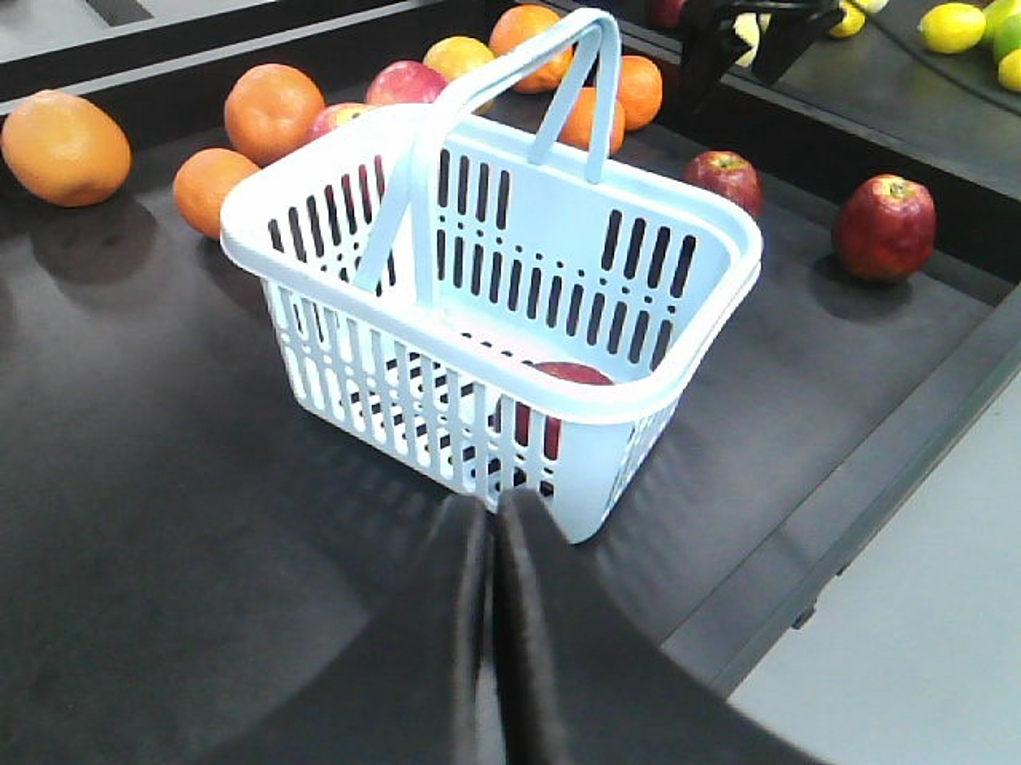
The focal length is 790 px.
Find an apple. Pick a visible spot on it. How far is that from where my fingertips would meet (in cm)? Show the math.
Where the fingertips would meet: pixel (498, 549), depth ≈ 12.0 cm
Apple: pixel (884, 227), depth ≈ 61.4 cm
Forward = object depth - fingertip depth = 61.4 - 12.0 = 49.4 cm
Right of the fingertips ≈ 29.9 cm
Down from the fingertips ≈ -12.8 cm
Distance = √(forward² + right² + down²) = √(49.4² + 29.9² + (-12.8)²) = 59.1 cm
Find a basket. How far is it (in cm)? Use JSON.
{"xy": [452, 266], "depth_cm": 59.2}
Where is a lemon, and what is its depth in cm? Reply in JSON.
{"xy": [951, 27], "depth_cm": 93.5}
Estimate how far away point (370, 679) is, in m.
0.07
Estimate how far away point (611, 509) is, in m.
0.47
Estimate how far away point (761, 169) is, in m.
0.79
